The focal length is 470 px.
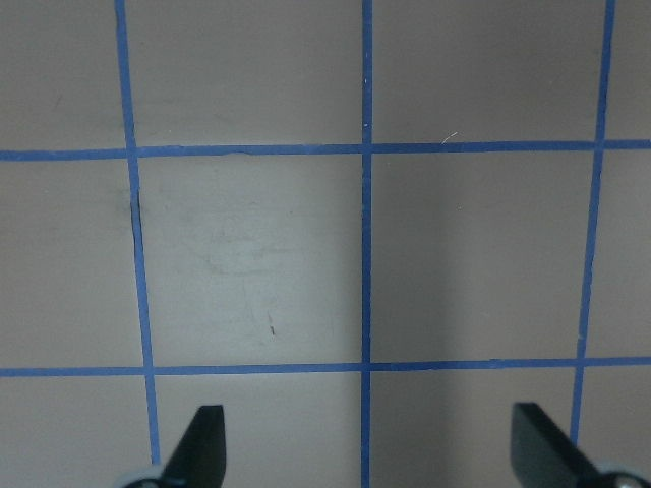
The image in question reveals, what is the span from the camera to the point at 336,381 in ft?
1.723

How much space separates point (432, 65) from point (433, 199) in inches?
5.28

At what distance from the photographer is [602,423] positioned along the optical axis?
21.23 inches

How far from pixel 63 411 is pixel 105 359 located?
81 millimetres

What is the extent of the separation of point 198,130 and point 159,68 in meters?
0.070

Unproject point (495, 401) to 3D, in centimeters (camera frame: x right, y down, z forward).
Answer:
(18.8, 17.9, 53.2)

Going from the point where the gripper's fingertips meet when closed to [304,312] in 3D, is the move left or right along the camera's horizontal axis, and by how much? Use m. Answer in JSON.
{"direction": "left", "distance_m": 0.039}

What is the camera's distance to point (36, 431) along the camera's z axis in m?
0.530

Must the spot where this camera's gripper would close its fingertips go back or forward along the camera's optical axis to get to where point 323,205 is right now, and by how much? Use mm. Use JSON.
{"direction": "forward", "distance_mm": 331}

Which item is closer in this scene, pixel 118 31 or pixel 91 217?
pixel 118 31

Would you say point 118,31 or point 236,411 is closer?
point 118,31

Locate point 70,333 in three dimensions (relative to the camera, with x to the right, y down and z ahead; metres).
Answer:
(-0.282, 0.099, 0.511)

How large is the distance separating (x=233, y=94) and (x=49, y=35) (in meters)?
0.187

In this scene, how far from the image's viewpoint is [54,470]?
1.768 ft

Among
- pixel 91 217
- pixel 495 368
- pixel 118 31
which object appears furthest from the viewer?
pixel 495 368

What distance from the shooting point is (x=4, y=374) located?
0.517m

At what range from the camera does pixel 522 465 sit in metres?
0.137

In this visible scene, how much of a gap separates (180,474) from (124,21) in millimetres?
470

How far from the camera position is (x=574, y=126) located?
0.482 metres

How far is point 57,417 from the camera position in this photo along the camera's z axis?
0.528 m

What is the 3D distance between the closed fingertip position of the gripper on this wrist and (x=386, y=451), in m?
0.425

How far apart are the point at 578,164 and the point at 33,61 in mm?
560

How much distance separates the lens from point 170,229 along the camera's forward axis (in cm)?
49.3

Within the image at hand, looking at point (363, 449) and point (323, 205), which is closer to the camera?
point (323, 205)

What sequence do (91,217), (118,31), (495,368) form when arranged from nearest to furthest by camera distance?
(118,31) → (91,217) → (495,368)

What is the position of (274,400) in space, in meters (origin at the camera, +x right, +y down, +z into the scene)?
(-0.063, 0.176, 0.528)

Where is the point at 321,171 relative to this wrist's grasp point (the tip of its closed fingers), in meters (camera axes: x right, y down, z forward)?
(-0.020, -0.133, 0.325)
